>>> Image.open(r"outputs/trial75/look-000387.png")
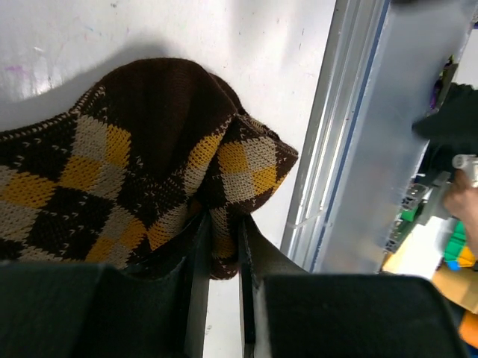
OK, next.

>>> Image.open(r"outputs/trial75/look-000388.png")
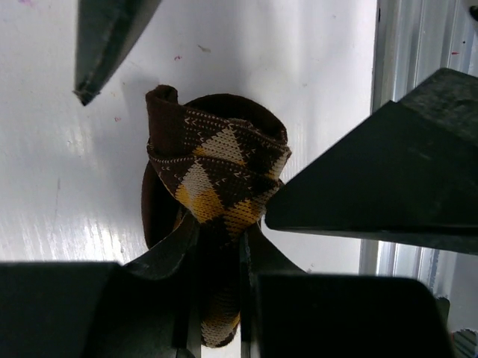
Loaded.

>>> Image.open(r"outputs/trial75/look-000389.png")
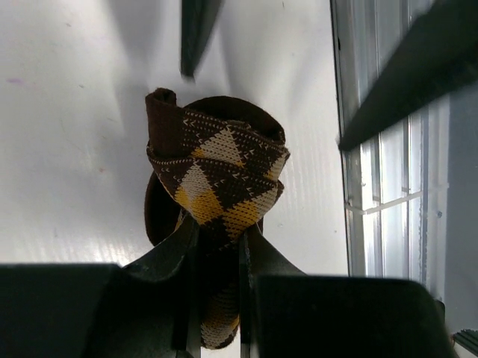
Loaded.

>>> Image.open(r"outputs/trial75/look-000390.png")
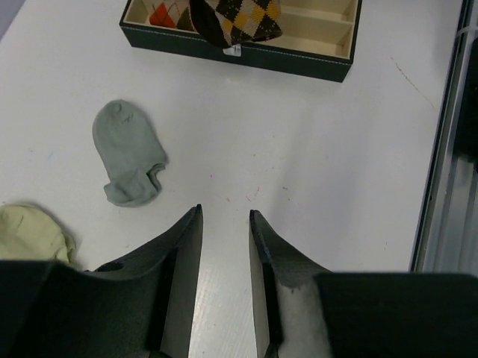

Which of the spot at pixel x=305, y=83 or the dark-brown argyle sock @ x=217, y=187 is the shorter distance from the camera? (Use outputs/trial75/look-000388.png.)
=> the dark-brown argyle sock @ x=217, y=187
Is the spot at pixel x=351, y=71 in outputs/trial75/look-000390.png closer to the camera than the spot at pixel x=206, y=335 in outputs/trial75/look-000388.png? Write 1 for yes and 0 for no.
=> 0
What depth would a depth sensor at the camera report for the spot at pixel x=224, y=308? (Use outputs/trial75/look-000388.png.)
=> 4.3 inches
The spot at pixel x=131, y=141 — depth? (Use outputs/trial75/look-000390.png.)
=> 16.4 inches
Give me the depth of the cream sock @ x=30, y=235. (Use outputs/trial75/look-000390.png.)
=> 15.3 inches
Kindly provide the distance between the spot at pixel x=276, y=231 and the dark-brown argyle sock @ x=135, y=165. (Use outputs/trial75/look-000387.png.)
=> 6.5 inches
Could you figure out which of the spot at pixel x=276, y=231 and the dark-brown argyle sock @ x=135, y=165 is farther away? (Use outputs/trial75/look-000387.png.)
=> the spot at pixel x=276, y=231
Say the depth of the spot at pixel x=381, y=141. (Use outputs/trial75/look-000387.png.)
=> 15.0 inches
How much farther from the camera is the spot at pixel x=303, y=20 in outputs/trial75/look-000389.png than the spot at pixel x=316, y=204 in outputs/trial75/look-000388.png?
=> 3.4 inches
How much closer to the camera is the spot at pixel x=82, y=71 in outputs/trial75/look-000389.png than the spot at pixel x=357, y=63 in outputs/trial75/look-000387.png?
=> 3.9 inches
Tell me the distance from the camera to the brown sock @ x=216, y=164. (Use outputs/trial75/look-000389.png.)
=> 4.3 inches
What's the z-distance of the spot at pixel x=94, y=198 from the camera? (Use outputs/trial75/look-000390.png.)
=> 16.0 inches
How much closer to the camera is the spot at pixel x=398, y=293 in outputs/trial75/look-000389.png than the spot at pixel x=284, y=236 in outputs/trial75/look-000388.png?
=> 6.4 inches
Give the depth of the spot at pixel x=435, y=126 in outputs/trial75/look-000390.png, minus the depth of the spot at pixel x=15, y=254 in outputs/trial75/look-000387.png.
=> 12.9 inches
